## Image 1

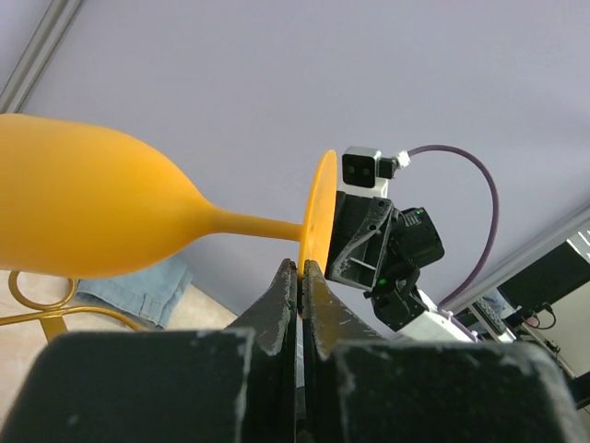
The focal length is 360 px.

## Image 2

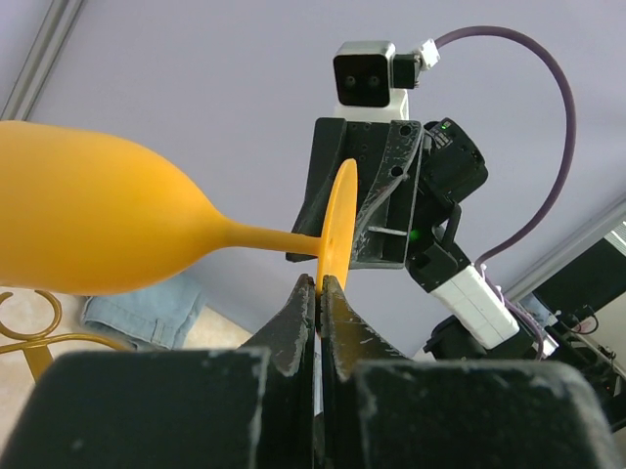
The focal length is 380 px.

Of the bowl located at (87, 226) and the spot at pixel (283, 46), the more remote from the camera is the spot at pixel (283, 46).
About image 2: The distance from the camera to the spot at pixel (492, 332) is 46.6 cm.
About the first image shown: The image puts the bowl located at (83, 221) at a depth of 14.1 cm.
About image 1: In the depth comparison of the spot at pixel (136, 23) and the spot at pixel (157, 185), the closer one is the spot at pixel (157, 185).
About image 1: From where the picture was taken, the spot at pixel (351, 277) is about 35.9 cm away.
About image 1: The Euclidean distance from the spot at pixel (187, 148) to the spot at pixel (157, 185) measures 61.0 cm.
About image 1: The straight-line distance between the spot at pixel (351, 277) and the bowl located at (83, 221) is 26.3 cm.
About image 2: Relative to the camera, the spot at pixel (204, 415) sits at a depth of 3.1 cm.
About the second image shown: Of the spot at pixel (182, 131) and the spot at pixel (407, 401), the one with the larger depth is the spot at pixel (182, 131).
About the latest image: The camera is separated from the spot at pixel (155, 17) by 63.2 cm.
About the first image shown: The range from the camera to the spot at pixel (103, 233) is 14.4 cm.
